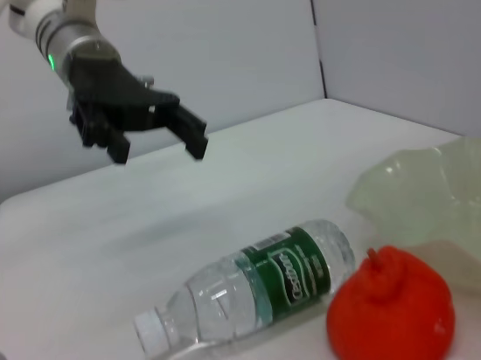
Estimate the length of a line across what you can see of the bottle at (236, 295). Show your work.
Real size: about 17.7 cm
Edge pixels: (140, 341), (349, 244)
Apparent size = sqrt((349 - 140)^2 + (341 - 244)^2) = 230 px
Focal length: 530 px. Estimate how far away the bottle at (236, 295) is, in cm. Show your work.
Depth = focal length * real size / apparent size = 530 * 17.7 / 230 = 40.8 cm
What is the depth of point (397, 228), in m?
0.486
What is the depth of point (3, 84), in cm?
80.2
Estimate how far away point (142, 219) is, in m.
0.659
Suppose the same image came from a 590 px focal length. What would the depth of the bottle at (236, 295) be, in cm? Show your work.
Depth = focal length * real size / apparent size = 590 * 17.7 / 230 = 45.4 cm
